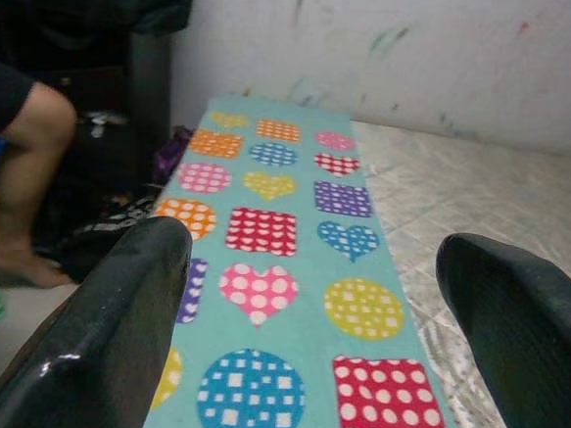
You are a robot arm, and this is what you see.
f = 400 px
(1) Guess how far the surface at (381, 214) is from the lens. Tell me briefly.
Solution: Somewhere near 906 mm.
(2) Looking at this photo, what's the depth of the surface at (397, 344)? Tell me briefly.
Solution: 600 mm.
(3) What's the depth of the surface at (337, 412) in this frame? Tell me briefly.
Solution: 495 mm, roughly.
